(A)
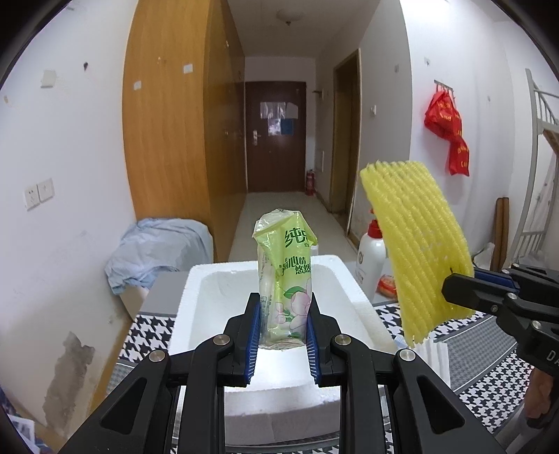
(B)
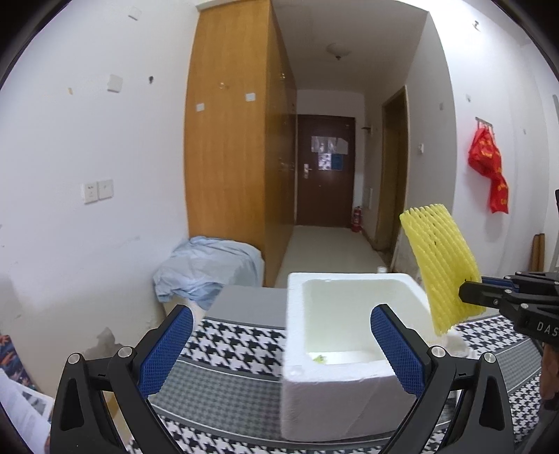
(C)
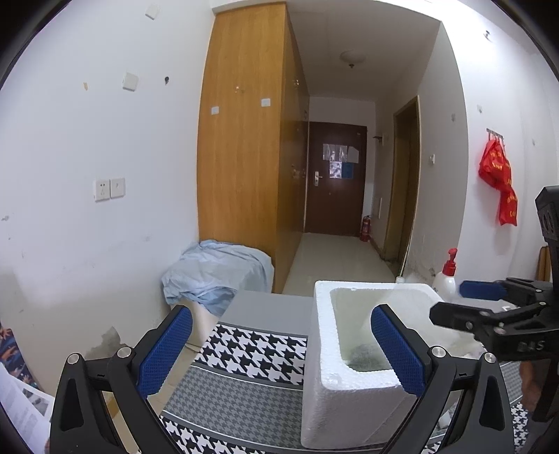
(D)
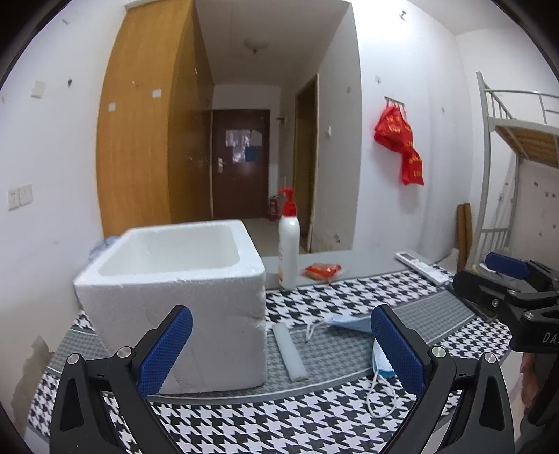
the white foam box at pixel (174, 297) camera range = 14.9 centimeters
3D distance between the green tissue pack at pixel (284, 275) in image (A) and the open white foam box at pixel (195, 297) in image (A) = 12.7 centimeters
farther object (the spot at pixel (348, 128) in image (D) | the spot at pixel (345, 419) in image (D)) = the spot at pixel (348, 128) in image (D)
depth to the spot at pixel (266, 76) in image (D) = 278.5 centimeters
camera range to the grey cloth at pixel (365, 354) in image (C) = 27.3 centimeters
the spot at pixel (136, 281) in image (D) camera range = 13.9 centimeters
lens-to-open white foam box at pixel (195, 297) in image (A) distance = 19.6 centimeters
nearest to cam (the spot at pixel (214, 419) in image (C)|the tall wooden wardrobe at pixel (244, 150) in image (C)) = the spot at pixel (214, 419) in image (C)
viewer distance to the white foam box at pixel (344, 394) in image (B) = 13.3 centimeters
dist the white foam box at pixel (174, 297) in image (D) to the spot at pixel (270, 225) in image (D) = 341.8 centimeters
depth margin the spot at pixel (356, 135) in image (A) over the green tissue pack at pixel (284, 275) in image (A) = 176.6 centimeters
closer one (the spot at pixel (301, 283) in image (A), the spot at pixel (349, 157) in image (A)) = the spot at pixel (301, 283) in image (A)
